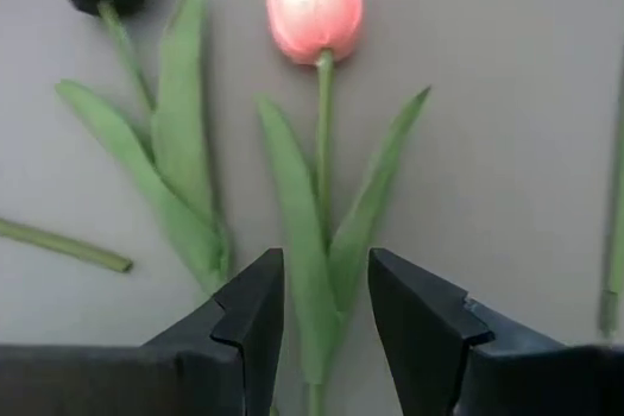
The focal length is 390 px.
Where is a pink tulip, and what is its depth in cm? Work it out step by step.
Position in the image: (314, 13)
Edge pixels: (271, 26), (359, 26)
Span in the image = 359 - 271 = 88 px
Physical span ≈ 2.8 cm
Depth = focal length · physical span / span in the image = 390 · 2.8 / 88 = 12.4 cm
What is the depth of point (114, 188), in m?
0.13
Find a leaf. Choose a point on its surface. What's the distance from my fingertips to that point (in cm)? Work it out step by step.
Where the fingertips would meet: at (327, 272), depth ≈ 11.0 cm
Leaf: at (351, 243), depth ≈ 13.0 cm
Forward = object depth - fingertip depth = 13.0 - 11.0 = 2.0 cm
Right of the fingertips ≈ 1.0 cm
Down from the fingertips ≈ -0.6 cm
Distance = √(forward² + right² + down²) = √(2.0² + 1.0² + (-0.6)²) = 2.3 cm
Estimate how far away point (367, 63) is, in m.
0.15
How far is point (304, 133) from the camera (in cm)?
13.7
